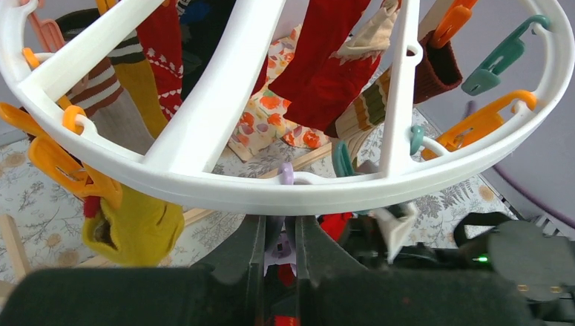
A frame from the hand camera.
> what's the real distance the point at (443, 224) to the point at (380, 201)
Around 66.2 cm.
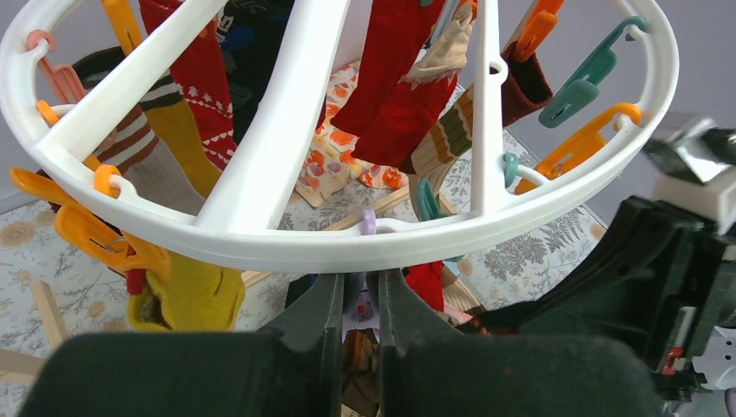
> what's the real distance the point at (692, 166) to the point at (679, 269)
Around 6.3 cm.
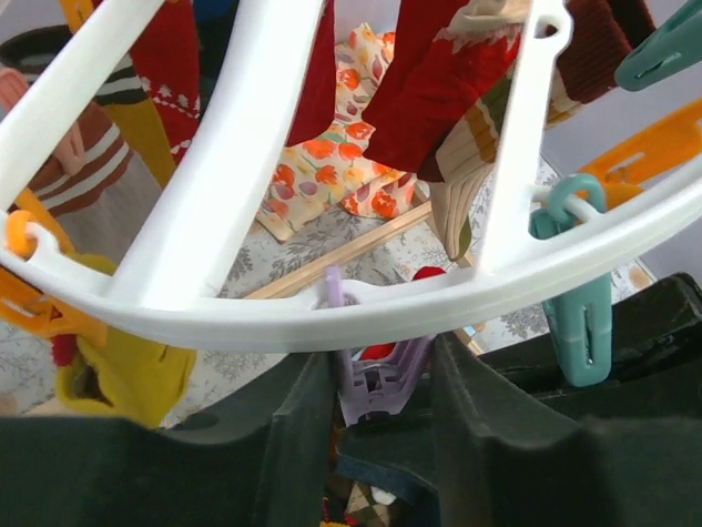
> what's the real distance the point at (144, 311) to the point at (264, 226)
Around 50.6 cm.
